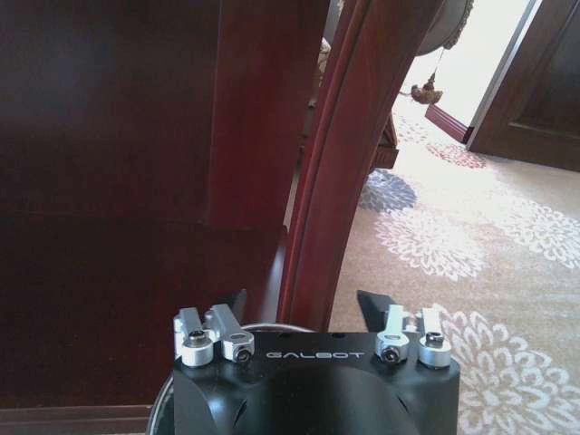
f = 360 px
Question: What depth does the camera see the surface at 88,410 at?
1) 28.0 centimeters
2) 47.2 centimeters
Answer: 2

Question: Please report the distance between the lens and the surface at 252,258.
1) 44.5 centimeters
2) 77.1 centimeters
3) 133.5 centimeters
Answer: 2

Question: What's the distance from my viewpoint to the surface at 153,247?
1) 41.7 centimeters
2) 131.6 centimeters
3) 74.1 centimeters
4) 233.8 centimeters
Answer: 3

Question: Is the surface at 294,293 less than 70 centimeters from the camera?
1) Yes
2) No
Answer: 1

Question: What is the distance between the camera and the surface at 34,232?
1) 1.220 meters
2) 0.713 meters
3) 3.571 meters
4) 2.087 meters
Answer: 2

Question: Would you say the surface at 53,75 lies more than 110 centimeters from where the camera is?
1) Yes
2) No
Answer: 2

